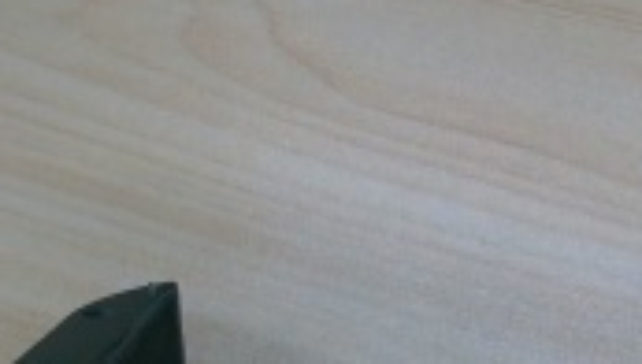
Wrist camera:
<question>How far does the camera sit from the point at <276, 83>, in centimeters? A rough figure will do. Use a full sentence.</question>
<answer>The camera is separated from the point at <276, 83> by 14 centimeters.</answer>
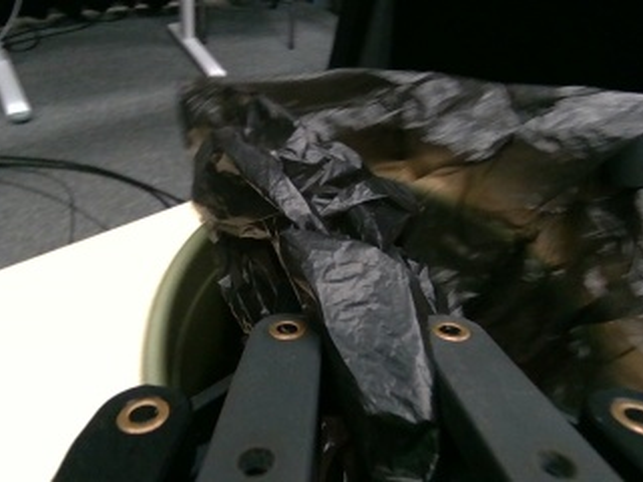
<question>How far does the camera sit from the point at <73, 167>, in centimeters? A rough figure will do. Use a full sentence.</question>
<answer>The camera is separated from the point at <73, 167> by 137 centimeters.</answer>
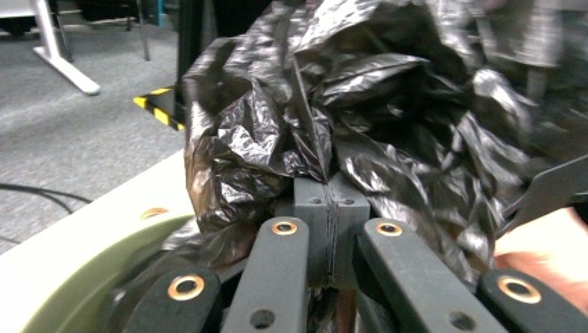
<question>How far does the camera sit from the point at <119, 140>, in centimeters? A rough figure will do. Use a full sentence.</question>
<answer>The camera is separated from the point at <119, 140> by 142 centimeters.</answer>
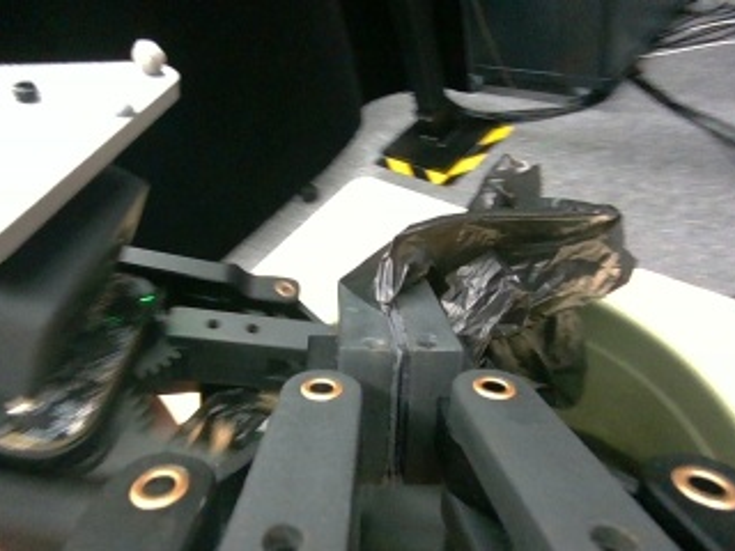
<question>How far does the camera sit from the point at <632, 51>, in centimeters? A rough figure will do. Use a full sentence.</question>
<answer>The camera is separated from the point at <632, 51> by 165 centimeters.</answer>
